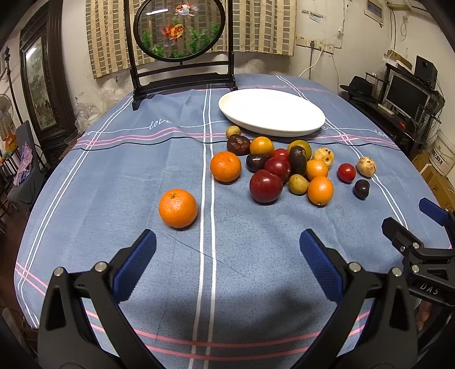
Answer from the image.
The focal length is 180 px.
[request] Would a small pan to the left move the black stand @ <141, 91> closer to the edge of the picture?
[reply] no
[request] Would the black stand @ <141, 91> be cut away before the middle if you cropped the photo bit by bit from its left side?
[reply] yes
